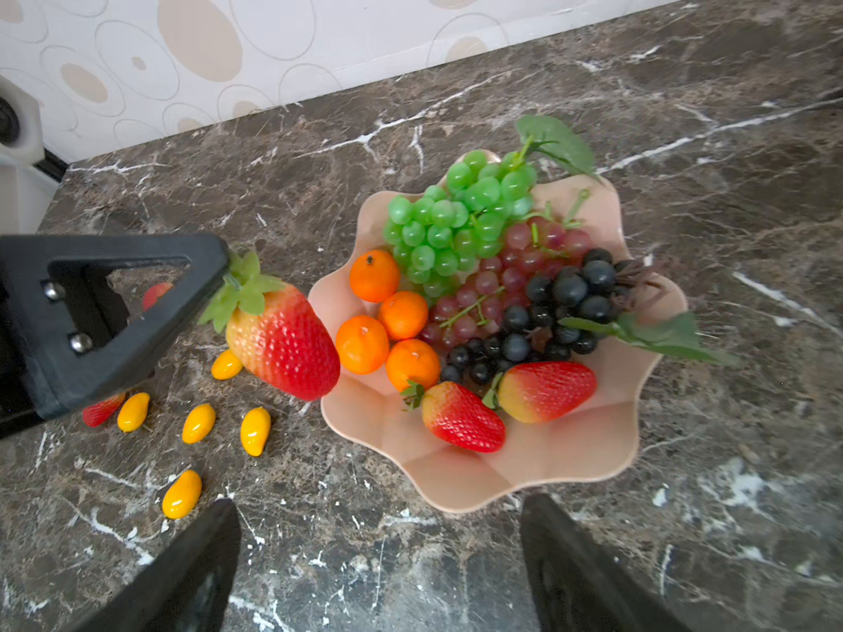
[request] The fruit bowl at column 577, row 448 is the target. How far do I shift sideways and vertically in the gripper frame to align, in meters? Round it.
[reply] To center the fruit bowl at column 577, row 448 on the tool axis, the gripper moves 0.12 m to the right and 0.08 m down.
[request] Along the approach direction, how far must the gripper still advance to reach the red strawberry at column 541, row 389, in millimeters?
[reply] About 117 mm.
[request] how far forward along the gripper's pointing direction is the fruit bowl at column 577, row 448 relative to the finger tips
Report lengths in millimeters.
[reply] The fruit bowl at column 577, row 448: 92 mm.
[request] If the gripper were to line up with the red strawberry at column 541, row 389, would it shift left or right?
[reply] It's right for the red strawberry at column 541, row 389.
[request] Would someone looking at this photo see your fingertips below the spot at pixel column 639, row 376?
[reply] Yes.
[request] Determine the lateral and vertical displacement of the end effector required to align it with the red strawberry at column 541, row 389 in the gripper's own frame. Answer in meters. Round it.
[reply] It's 0.10 m to the right and 0.05 m down.
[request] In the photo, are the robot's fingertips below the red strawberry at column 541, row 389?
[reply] Yes.
